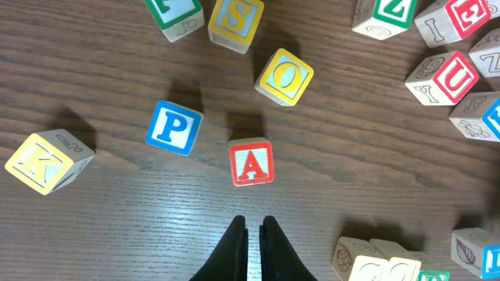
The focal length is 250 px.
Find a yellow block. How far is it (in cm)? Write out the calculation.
Position in the image: (39, 164)
Opposite edges: (18, 149), (59, 180)
Apparent size = √((59 - 18)² + (180 - 149)²) = 51 px
Physical size ≈ 3.0 cm
Distance from the camera = focal length · physical size / apparent size = 250 · 3.0 / 51 = 14.7 cm
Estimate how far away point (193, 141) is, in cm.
17.1
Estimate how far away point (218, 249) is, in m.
0.07
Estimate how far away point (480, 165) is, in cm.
23.7
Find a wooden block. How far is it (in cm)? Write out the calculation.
Position in the image: (443, 78)
Opposite edges: (423, 60), (461, 98)
Apparent size = √((461 - 423)² + (98 - 60)²) = 54 px
Physical size ≈ 4.2 cm
Distance from the camera = focal length · physical size / apparent size = 250 · 4.2 / 54 = 19.4 cm
